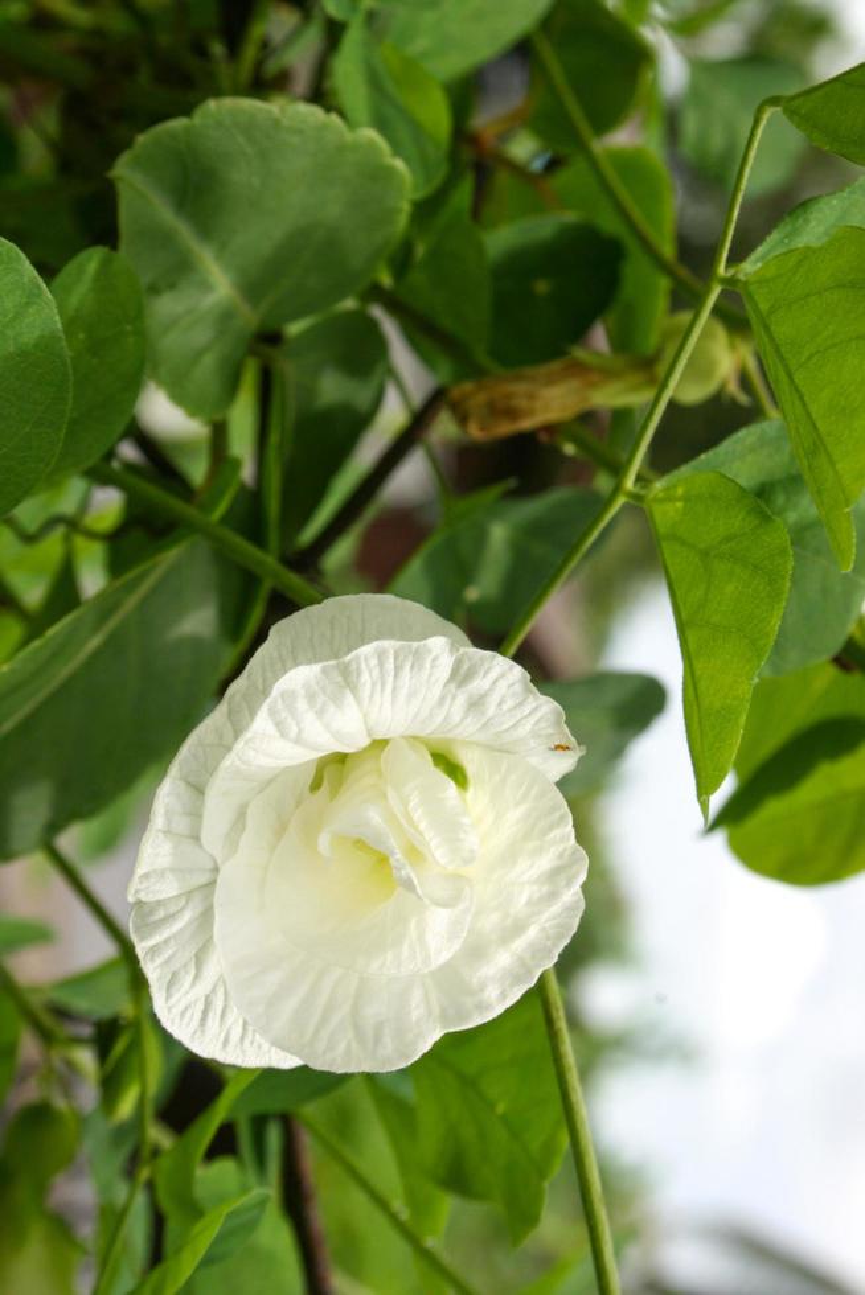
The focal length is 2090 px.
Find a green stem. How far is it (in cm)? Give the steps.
Pixel: (658, 401)
Edges: (511, 654), (777, 103)
Span in the image = √((777 - 511)² + (654 - 103)²) = 612 px
Actual span ≈ 6.3 cm
Depth = focal length × actual span / span in the image = 2090 × 6.3 / 612 = 21.5 cm
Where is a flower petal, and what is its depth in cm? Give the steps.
Pixel: (181, 817)
Edges: (158, 1015), (328, 599)
Span in the image = √((328 - 158)² + (1015 - 599)²) = 449 px
Actual span ≈ 4.4 cm
Depth = focal length × actual span / span in the image = 2090 × 4.4 / 449 = 20.5 cm
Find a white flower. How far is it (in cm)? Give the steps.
Pixel: (356, 845)
Edges: (209, 1055), (495, 654)
Span in the image = √((495 - 209)² + (1055 - 654)²) = 493 px
Actual span ≈ 4.9 cm
Depth = focal length × actual span / span in the image = 2090 × 4.9 / 493 = 20.8 cm
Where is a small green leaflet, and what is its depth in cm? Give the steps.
Pixel: (720, 607)
Edges: (706, 810), (714, 472)
Span in the image = √((714 - 706)² + (810 - 472)²) = 338 px
Actual span ≈ 3.4 cm
Depth = focal length × actual span / span in the image = 2090 × 3.4 / 338 = 21.0 cm
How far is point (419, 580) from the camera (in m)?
0.299
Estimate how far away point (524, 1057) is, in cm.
26.5
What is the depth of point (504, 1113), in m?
0.268
